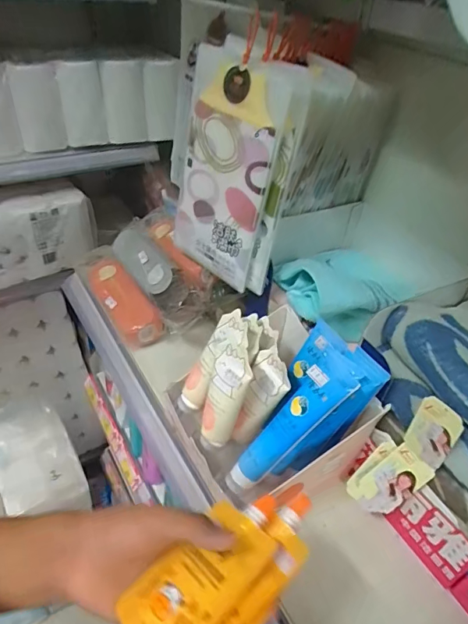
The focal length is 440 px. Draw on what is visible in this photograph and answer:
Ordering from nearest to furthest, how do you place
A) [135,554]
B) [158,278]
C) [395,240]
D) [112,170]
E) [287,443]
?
[135,554], [287,443], [158,278], [395,240], [112,170]

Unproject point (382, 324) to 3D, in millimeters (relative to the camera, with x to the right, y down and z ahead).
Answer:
(154, 13, 457)

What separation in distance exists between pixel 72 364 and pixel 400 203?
1.00 meters

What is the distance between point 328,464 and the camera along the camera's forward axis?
45.1 centimetres

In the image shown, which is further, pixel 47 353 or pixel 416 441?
pixel 47 353

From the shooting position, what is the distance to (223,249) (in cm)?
57.3

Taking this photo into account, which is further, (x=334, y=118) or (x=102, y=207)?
(x=102, y=207)

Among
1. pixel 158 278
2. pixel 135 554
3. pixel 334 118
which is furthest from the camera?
pixel 158 278

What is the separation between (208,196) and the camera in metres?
0.57

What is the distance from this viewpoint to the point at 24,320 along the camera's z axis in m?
1.16

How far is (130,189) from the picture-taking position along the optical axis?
1124mm

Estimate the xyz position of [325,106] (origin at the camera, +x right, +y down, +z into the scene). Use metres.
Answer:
(0.100, -0.225, 0.482)

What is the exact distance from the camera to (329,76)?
48.5 centimetres

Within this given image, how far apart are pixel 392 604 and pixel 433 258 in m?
0.51

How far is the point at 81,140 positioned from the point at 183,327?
683 millimetres

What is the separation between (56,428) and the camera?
3.478 ft

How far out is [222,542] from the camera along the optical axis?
1.003ft

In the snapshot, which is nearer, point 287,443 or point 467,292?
point 287,443

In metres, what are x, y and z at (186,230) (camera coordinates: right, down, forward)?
(-0.066, -0.114, 0.617)

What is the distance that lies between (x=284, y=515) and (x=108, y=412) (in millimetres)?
646

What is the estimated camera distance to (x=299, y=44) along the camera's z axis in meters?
0.49

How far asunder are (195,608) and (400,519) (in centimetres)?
26.6

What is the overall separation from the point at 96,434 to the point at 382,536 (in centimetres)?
115.7
